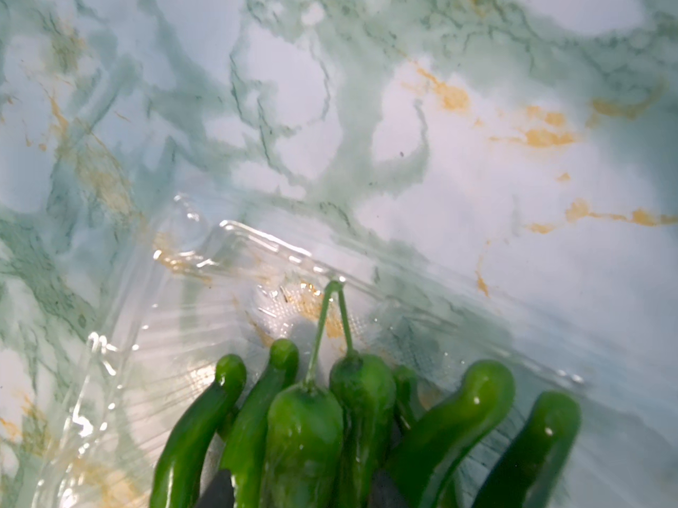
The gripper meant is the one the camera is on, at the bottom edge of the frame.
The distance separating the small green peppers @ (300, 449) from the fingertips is 1.2 centimetres.
